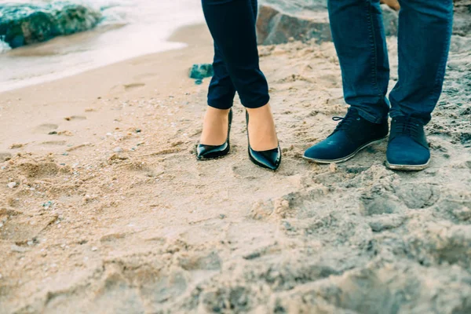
**Quick check: width of the black leather dress shoe at 348,139? Round it.**
11 centimetres

**In this image, is the black high heel shoe at 264,155 narrower than 4 centimetres? True or false?**
False

**How far from the camera would you say the black leather dress shoe at 348,139 is? Round it.**
171 centimetres

